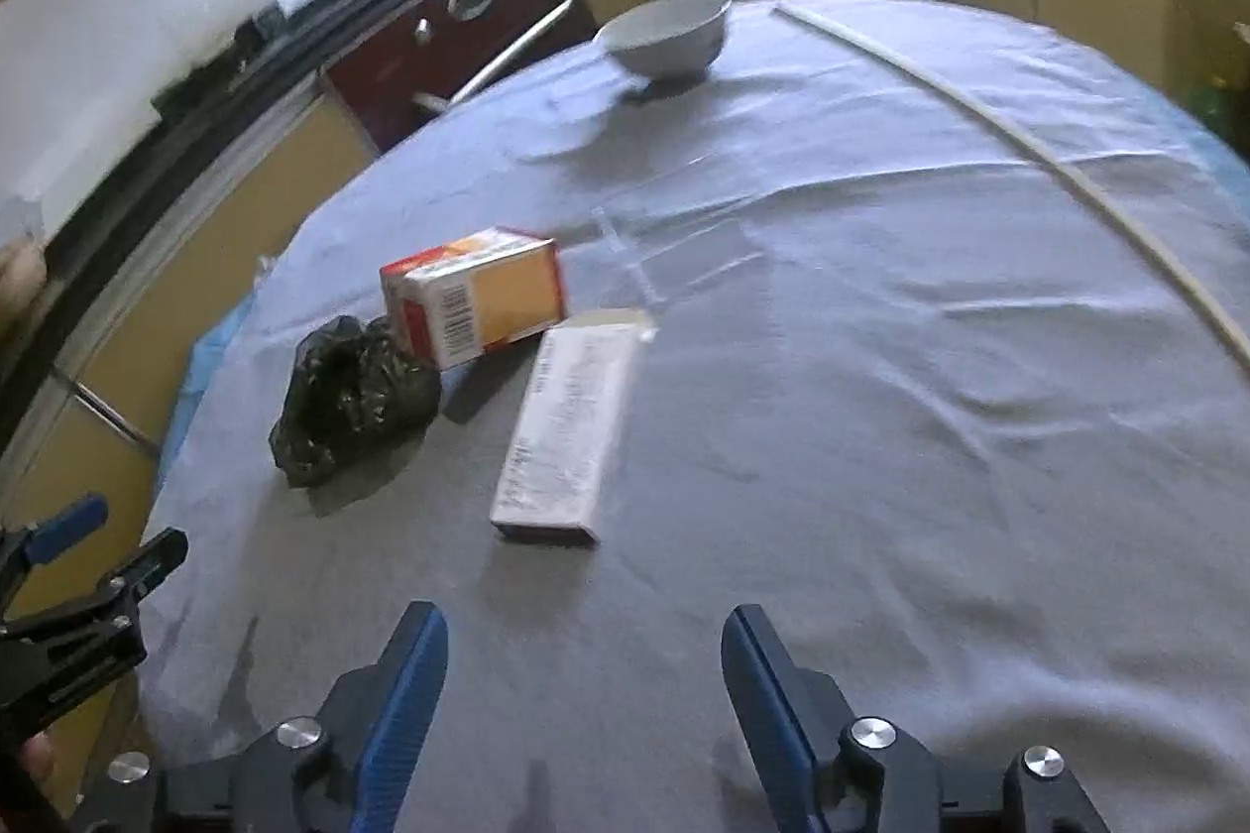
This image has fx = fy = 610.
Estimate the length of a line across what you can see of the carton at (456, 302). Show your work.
Physical size ≈ 9.1 cm
Edges: (389, 326), (559, 267)
Apparent size = √((559 − 389)² + (326 − 267)²) = 180 px
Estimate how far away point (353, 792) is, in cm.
7.0
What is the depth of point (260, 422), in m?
0.397
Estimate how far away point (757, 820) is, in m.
0.161
